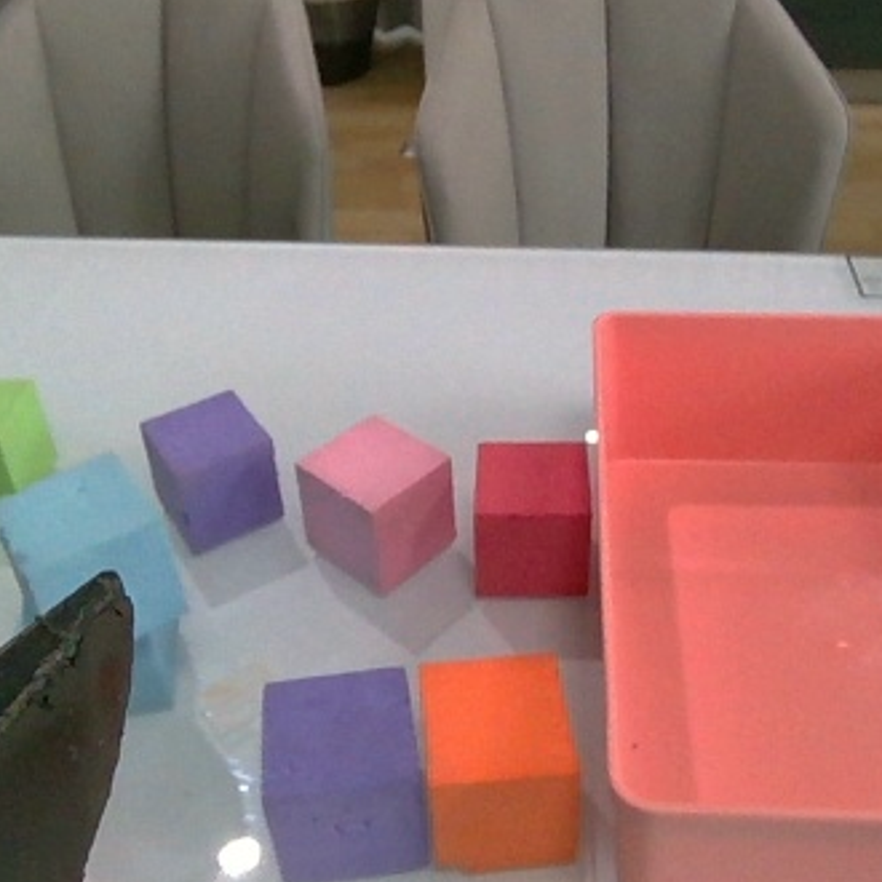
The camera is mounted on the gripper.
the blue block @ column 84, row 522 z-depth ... 49 cm
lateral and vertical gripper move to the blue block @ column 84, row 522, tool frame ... 19 cm left and 23 cm down
